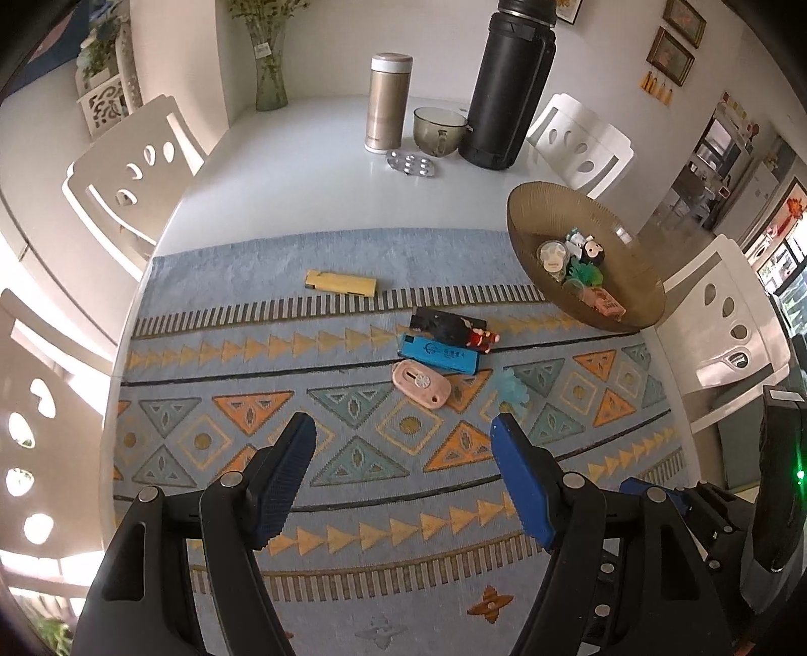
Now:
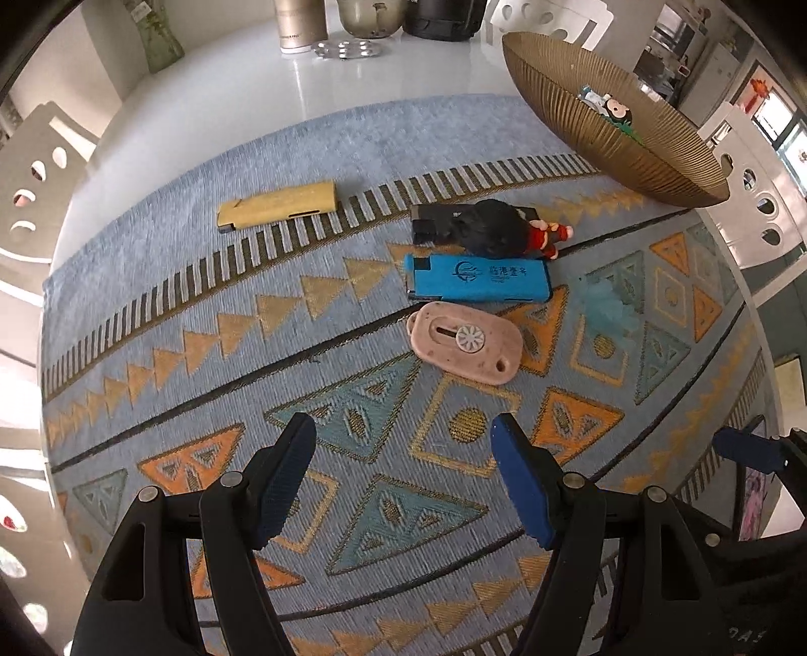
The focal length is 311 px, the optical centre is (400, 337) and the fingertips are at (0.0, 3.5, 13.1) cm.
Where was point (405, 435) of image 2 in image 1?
[376, 420]
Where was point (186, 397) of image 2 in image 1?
[262, 369]
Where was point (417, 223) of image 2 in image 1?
[413, 317]
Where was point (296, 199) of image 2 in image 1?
[353, 283]
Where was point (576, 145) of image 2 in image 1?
[536, 281]
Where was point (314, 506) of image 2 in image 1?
[318, 444]
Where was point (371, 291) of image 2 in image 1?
[380, 346]
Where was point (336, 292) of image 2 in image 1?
[362, 342]
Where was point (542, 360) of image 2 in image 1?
[462, 405]
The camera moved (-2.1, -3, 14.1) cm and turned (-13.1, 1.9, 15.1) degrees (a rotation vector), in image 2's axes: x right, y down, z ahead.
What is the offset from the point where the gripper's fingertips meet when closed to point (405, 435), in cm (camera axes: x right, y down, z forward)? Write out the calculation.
Match in image 1: (376, 420)
Lens distortion: small
Corrected for the turn = (376, 420) rotated by (13.1, -1.9, -15.1) degrees = (379, 352)
Parallax in y = 352 - 435 = -83 px
Pixels from centre = 352 - 337 = 15 px
Depth = (focal length * move down - pixels from centre * move ahead) / parallax = (311 * (-3) - 15 * 14.1) / (-83) = (-933 - 211.5) / (-83) = -1144.5 / (-83) = 13.8 cm
Right of the camera: about 0.2 cm
Down from the camera: about 4.5 cm
Offset = (right, down, depth) - fingertips = (0.2, 4.5, 13.8) - (0.0, 3.5, 13.1) = (0.2, 1.0, 0.7) cm
Between the fingers? maybe
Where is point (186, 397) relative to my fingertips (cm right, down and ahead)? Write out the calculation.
Match in image 1: (262, 369)
Lens distortion: too large to triangulate
Estimated depth: about 13.9 cm
Right of the camera: about -11.7 cm
Down from the camera: about 3.3 cm
Offset = (right, down, depth) - fingertips = (-11.7, 3.3, 13.9) - (0.0, 3.5, 13.1) = (-11.7, -0.2, 0.8) cm
Between the fingers? no
